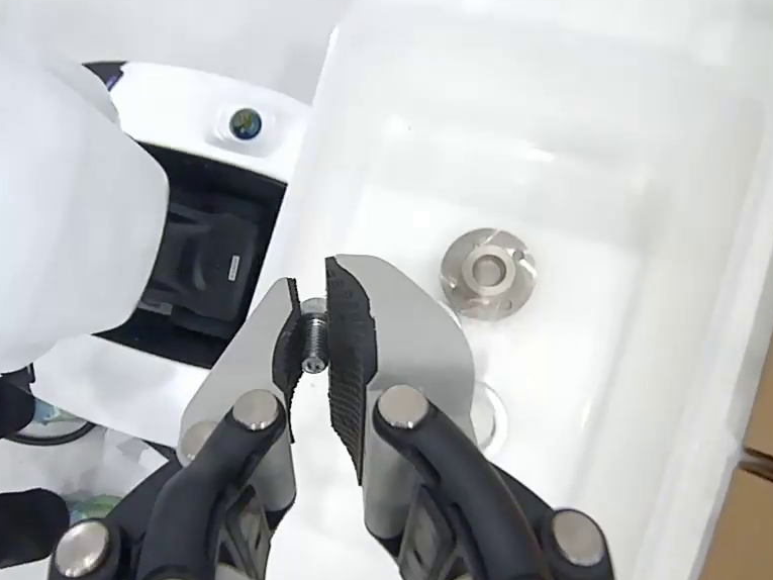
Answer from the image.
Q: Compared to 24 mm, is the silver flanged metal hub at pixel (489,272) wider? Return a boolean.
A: True
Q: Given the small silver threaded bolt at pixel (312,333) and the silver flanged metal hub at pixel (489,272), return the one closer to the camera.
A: The small silver threaded bolt.
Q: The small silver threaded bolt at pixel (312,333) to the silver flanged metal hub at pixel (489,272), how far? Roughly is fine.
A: 18 cm.
